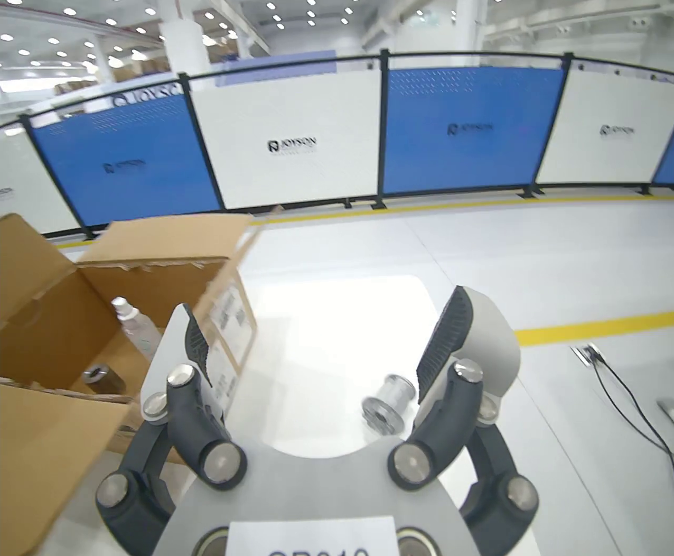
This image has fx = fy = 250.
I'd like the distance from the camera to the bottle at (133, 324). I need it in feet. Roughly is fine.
1 ft.
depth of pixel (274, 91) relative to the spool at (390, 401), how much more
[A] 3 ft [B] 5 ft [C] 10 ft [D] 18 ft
B
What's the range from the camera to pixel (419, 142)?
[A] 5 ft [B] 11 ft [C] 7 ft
C
